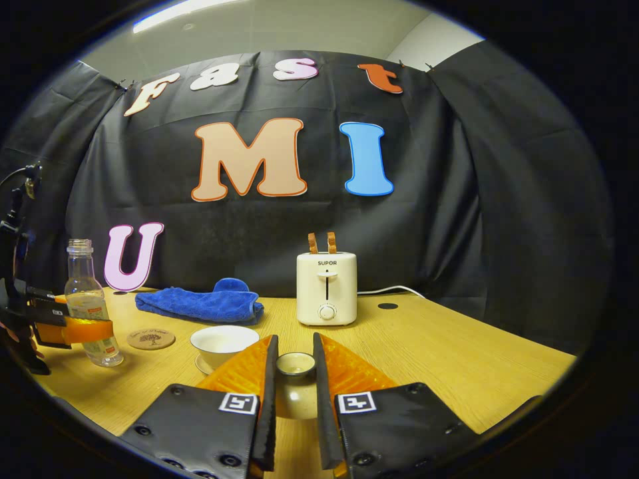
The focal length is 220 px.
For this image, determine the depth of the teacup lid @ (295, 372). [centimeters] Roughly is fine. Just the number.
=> 10
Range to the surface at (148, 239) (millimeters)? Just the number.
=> 652
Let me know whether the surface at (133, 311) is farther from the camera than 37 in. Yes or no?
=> no
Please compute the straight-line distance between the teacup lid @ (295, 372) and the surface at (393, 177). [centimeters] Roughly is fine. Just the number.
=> 76
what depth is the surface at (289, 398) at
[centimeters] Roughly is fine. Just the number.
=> 8
